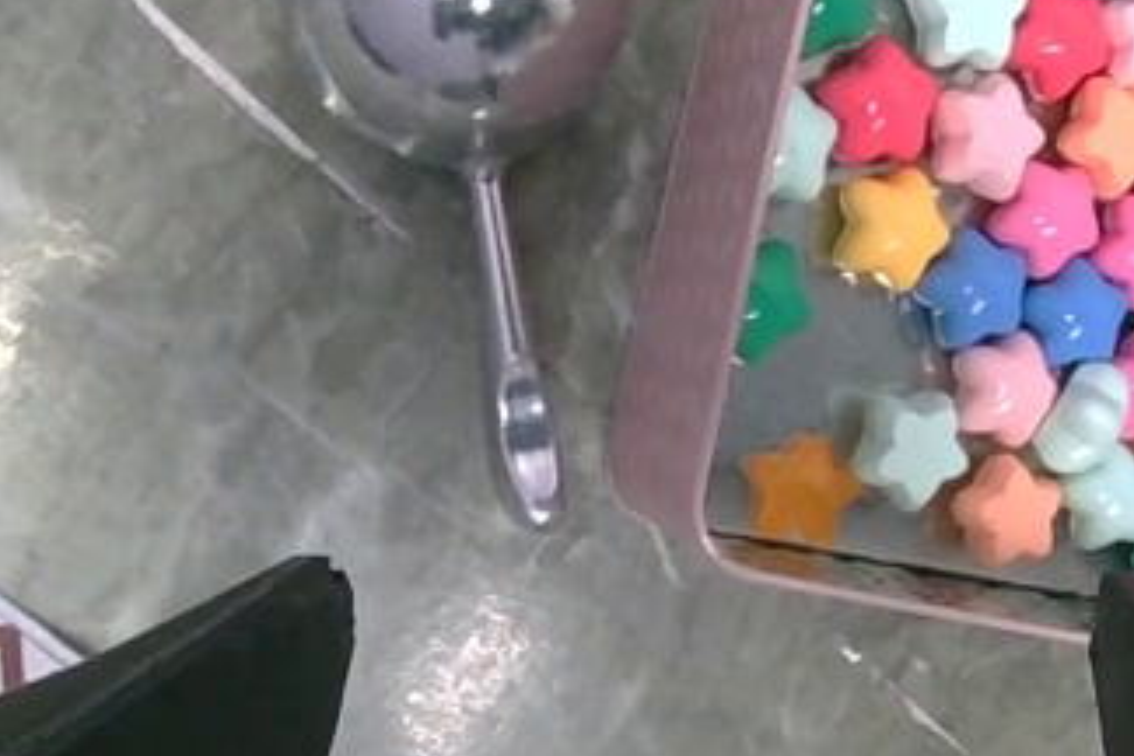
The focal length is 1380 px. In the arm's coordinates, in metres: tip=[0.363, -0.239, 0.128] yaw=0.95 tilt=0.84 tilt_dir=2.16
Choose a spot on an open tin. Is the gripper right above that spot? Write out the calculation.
Open tin: at (740, 113)
Where the gripper would land: (527, 471)
Gap right in the image ~ 0.032 m
Gap up in the image ~ 0.062 m
Image right, in the arm's axes = (cos(yaw), sin(yaw)) = (cos(0.95), sin(0.95)) = (0.582, 0.813)
Image up, in the arm's axes = (-sin(yaw), cos(yaw)) = (-0.813, 0.582)
Move = gap right * image right + gap up * image up = 0.032 * (0.582, 0.813) + 0.062 * (-0.813, 0.582) = (-0.032, 0.062) m
Target = tip + move = (0.363, -0.239) + (-0.032, 0.062) = (0.331, -0.177) m
Length of the move = sqrt((-0.032)**2 + 0.062**2) = 0.070 m
Lined up (within 0.02 m)? 0.070 >= 0.02, so no
